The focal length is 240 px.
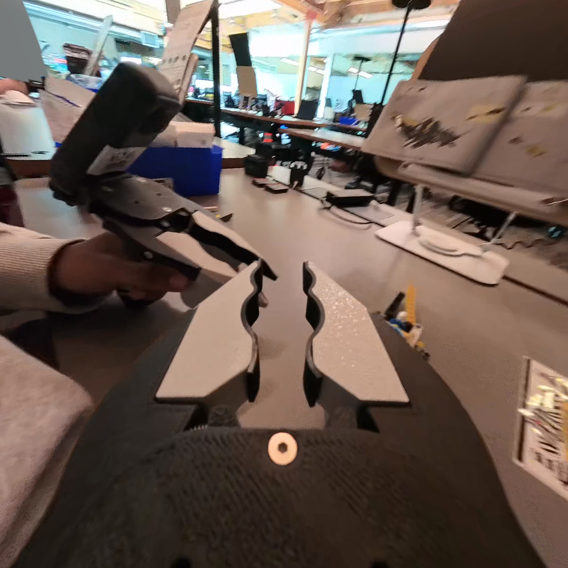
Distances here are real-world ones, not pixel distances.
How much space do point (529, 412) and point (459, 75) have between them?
0.465 meters

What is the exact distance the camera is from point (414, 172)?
39.4 centimetres

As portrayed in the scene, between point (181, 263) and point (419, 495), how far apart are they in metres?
0.174

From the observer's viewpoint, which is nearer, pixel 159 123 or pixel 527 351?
pixel 159 123

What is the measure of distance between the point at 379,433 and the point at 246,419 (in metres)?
0.155

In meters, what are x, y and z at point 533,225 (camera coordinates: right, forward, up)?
(1.844, 1.761, 0.432)

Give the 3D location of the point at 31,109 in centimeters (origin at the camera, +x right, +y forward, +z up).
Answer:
(-115.0, 108.6, 79.5)

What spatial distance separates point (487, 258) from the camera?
47.6 centimetres

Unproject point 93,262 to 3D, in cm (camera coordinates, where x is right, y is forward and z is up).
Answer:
(-15.7, 19.7, 1.7)

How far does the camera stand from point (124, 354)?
0.707 feet

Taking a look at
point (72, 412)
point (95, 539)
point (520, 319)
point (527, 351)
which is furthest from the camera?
point (520, 319)

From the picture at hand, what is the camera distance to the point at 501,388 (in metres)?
0.236

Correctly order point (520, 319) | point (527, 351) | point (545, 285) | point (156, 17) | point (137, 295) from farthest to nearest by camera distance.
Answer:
point (156, 17)
point (545, 285)
point (520, 319)
point (527, 351)
point (137, 295)

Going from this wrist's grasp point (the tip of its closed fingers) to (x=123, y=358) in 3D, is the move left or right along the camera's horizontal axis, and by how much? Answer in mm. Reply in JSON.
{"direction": "left", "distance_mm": 143}

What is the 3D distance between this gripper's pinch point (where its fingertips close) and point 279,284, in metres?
0.176

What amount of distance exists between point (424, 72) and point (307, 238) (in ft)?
1.096

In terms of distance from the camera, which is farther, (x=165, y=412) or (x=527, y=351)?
(x=527, y=351)

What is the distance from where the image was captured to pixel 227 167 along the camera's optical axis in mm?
839

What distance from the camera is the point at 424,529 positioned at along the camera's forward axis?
4.0cm

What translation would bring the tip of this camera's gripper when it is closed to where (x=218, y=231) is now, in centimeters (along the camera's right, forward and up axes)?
(-6.3, 7.6, 3.6)

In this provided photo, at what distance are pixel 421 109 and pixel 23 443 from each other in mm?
586

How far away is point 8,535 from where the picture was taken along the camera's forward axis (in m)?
0.106

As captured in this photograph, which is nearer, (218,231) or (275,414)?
(275,414)

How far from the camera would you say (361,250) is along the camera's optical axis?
44.6cm

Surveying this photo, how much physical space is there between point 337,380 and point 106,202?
19.2cm

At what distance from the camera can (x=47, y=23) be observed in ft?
12.542

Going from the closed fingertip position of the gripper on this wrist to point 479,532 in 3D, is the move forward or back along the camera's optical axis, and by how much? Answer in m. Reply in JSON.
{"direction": "back", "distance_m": 0.113}
